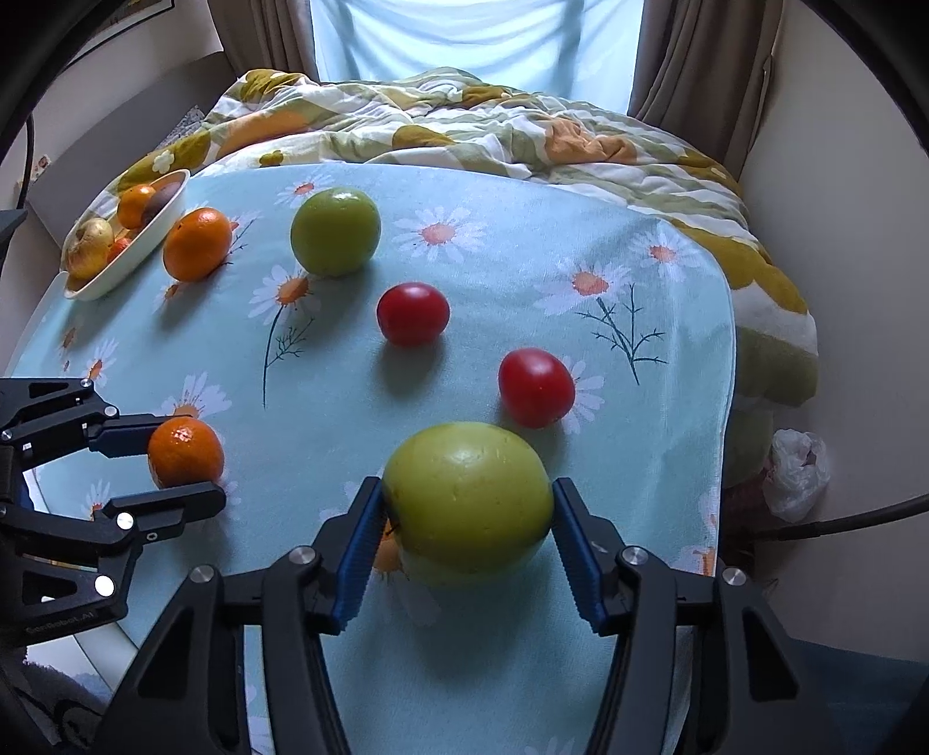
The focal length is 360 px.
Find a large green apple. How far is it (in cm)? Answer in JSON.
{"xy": [467, 503], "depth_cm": 9.2}
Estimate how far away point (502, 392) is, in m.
0.148
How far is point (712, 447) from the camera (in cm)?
10.3
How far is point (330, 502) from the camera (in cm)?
13.8
